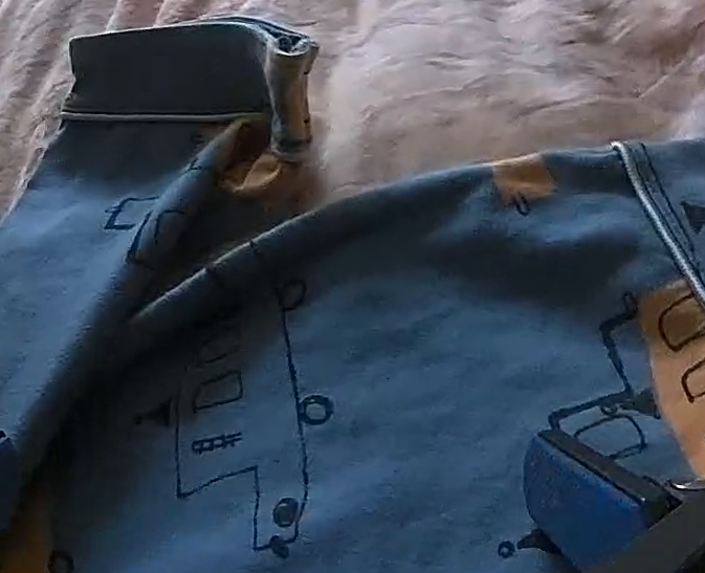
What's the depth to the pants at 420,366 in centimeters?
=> Somewhere near 19.2 cm.
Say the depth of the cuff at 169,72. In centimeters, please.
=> The camera is 26.3 cm from the cuff at 169,72.
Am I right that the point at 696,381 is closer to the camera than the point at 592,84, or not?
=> yes
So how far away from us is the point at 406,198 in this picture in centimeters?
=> 21.6 cm.
